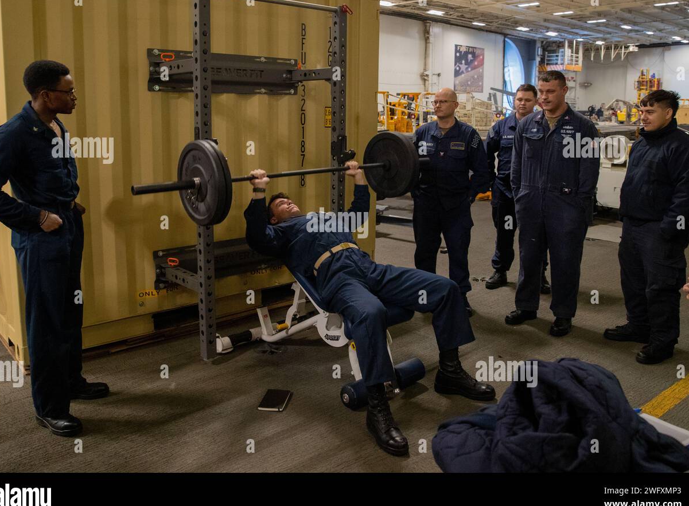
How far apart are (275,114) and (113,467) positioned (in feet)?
7.90

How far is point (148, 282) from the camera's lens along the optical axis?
3.61m

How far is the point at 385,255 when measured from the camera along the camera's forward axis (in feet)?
20.2

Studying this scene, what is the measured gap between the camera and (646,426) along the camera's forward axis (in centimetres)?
138

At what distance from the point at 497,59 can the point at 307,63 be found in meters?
17.6

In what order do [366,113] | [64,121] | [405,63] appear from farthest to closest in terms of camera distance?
[405,63], [366,113], [64,121]

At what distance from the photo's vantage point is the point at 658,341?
3.60 m

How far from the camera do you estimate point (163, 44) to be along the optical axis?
11.3 feet

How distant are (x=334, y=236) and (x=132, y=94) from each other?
1382 mm

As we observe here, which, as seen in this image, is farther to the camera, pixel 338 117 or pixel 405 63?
pixel 405 63

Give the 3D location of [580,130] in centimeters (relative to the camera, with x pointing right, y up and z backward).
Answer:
(146, 76, -380)

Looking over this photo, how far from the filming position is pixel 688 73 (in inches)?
855

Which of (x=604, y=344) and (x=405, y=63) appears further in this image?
(x=405, y=63)

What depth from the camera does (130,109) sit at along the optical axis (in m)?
3.39

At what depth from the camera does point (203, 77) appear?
2.98 meters

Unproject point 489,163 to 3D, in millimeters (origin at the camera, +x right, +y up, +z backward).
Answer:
(1053, 657, -4470)

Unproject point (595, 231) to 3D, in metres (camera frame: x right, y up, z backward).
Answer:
(3.00, 0.25, -7.35)

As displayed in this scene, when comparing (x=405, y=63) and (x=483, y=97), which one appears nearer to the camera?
(x=405, y=63)

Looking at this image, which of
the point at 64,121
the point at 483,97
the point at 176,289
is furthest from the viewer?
the point at 483,97

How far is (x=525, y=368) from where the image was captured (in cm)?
155

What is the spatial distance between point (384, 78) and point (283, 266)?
12.3m

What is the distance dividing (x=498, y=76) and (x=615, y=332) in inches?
705

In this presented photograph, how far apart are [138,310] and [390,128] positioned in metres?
7.67
